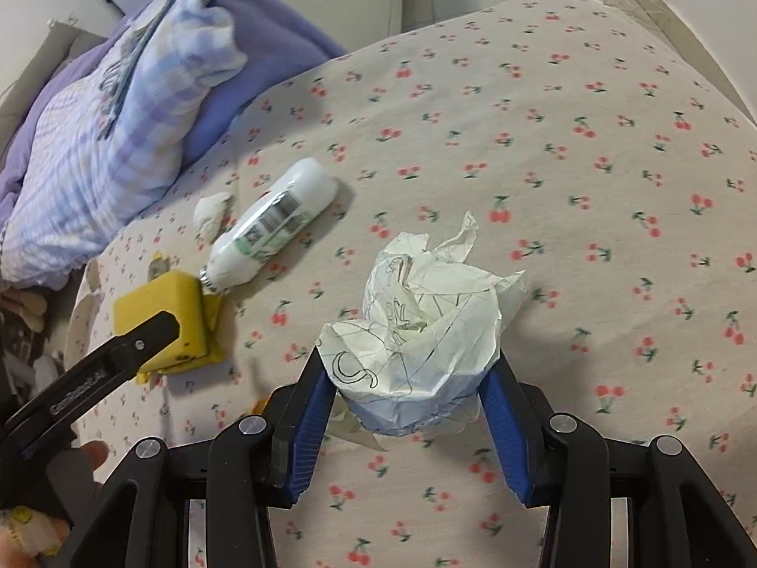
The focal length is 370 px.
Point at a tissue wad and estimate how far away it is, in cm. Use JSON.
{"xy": [410, 364], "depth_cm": 10.4}
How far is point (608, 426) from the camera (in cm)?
14.7
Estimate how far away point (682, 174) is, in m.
0.179
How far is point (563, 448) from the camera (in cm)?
6.7
